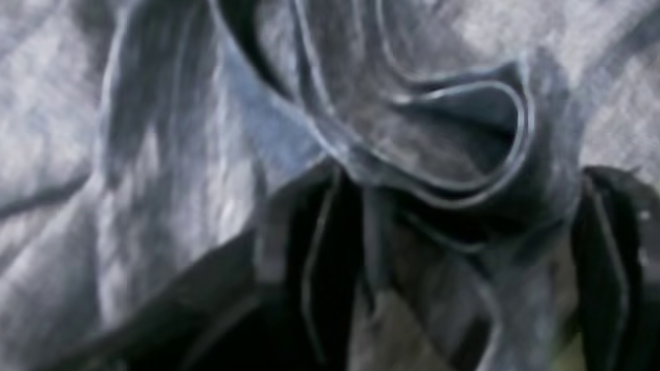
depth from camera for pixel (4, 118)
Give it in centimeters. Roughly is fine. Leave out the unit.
15
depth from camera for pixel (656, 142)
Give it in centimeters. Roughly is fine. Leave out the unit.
15
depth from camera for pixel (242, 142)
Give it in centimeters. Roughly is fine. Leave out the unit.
14
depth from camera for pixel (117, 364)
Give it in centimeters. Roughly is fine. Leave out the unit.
7
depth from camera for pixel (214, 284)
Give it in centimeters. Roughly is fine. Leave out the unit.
8
